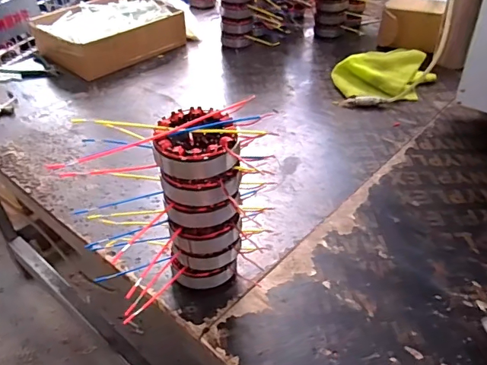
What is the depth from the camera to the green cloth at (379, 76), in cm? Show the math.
Edge pixels: (330, 72), (423, 72)
True span parallel to the image plane ≈ 20.8 cm
Apparent span = 423 − 330 = 93 px
Focal length ≈ 440 px
Depth = focal length × true span / apparent span = 440 × 20.8 / 93 = 98.4 cm
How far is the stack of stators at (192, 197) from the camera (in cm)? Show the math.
Edge pixels: (191, 107), (214, 287)
True span parallel to the image plane ≈ 21.1 cm
Apparent span = √((214 − 191)² + (287 − 107)²) = 181 px
Depth = focal length × true span / apparent span = 440 × 21.1 / 181 = 51.3 cm
